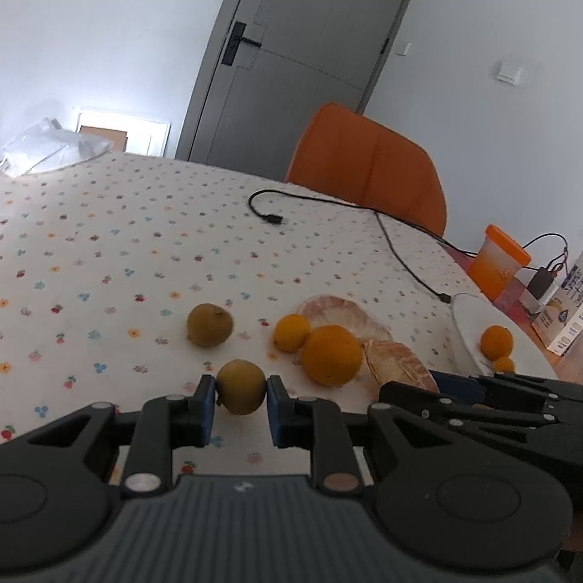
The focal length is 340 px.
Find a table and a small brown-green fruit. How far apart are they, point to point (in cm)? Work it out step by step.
Table: pixel (74, 254), depth: about 23.0 cm
Small brown-green fruit: pixel (241, 386), depth: about 14.1 cm
Difference across the image: about 14.5 cm
Depth difference = 23.0 - 14.1 = 8.9 cm
Total distance = sqrt(difference across the image^2 + depth difference^2) = sqrt(14.5^2 + 8.9^2) = 17.0 cm
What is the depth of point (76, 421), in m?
0.083
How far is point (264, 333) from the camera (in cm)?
23.0
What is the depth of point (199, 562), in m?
0.040
